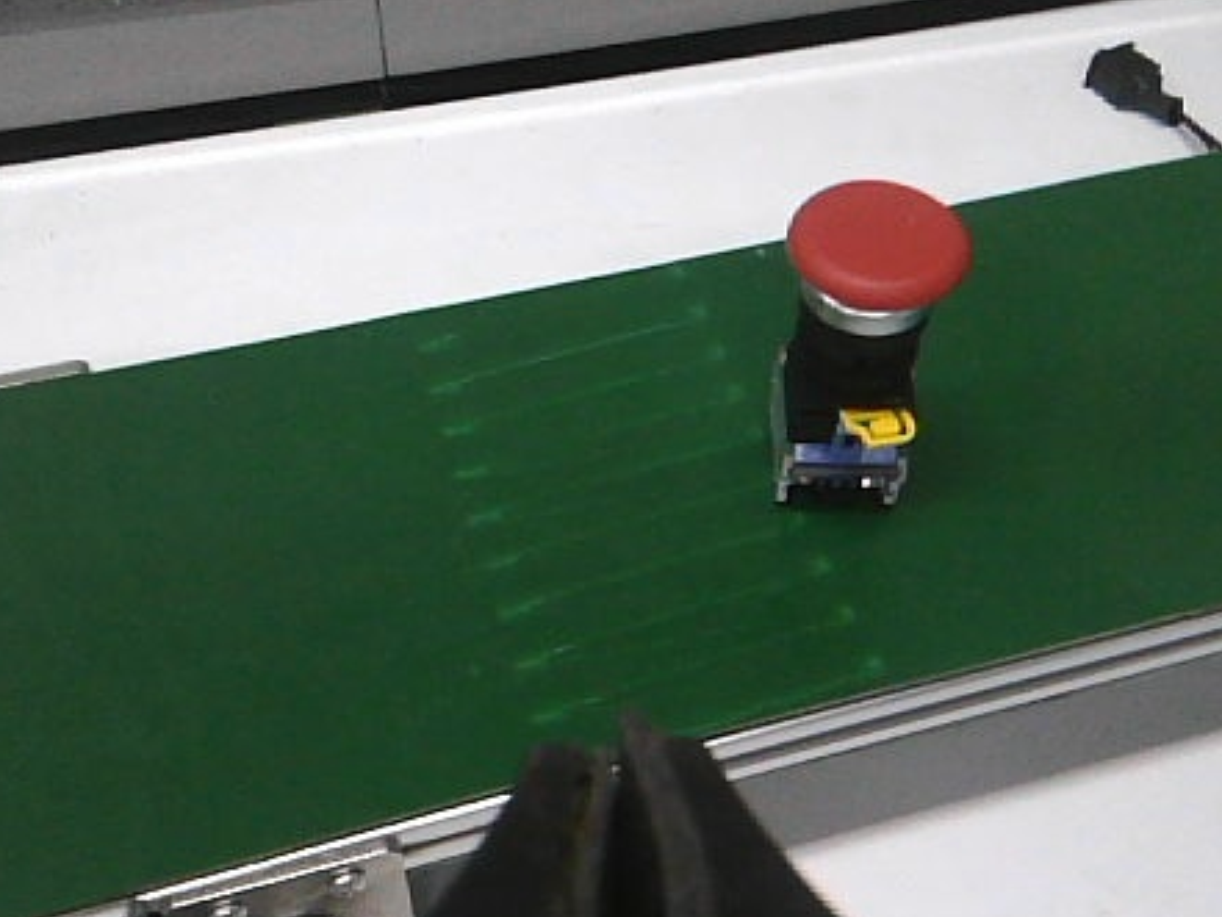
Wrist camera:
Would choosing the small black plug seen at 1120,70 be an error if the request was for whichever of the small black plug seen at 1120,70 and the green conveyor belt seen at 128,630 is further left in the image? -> yes
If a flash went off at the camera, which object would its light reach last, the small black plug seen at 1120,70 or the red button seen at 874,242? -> the small black plug
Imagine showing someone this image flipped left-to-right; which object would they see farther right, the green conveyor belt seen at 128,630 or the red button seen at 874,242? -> the green conveyor belt
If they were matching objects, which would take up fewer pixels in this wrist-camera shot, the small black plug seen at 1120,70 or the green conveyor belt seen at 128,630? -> the small black plug
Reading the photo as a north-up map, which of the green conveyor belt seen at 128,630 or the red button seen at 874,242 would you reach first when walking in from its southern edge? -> the green conveyor belt
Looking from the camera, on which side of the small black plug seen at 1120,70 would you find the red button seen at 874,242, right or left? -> left
